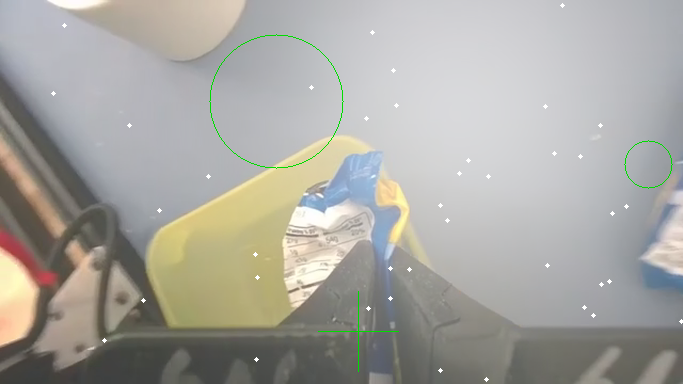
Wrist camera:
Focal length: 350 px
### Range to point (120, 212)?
Approximately 0.259 metres.

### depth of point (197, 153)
Approximately 0.240 metres.

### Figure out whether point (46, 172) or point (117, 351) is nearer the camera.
Point (117, 351).

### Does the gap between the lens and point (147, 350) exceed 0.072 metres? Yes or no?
No.

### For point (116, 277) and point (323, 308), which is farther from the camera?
Point (116, 277).

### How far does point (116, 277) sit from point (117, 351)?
Approximately 0.240 metres.

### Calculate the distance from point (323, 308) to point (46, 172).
Approximately 0.297 metres.

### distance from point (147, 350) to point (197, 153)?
Approximately 0.225 metres.

